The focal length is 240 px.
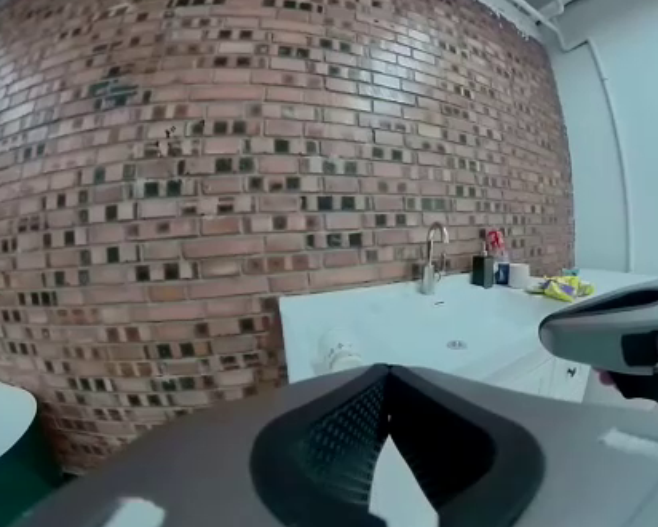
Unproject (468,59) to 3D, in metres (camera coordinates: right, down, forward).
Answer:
(0.646, -1.030, 0.824)

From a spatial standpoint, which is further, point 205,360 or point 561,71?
point 561,71

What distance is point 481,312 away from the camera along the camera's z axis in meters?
0.594

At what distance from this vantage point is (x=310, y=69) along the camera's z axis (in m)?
0.705

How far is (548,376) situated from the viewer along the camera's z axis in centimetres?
45.3

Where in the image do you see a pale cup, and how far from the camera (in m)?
(340, 355), 0.367 m

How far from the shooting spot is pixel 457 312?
24.80 inches

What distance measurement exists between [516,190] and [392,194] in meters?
0.741

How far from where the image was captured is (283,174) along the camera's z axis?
73.0 centimetres

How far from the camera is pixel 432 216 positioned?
2.792 feet

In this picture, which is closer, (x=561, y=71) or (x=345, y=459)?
(x=345, y=459)

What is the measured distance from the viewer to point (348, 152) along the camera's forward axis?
30.07 inches

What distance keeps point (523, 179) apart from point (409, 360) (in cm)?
119.7

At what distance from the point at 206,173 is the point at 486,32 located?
5.355 ft

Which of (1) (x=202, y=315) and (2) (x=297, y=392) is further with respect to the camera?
(1) (x=202, y=315)

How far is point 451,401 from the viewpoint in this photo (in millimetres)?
64

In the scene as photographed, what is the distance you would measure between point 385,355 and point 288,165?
0.612 m

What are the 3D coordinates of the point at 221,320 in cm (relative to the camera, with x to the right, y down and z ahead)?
(-33.3, 17.4, 73.6)
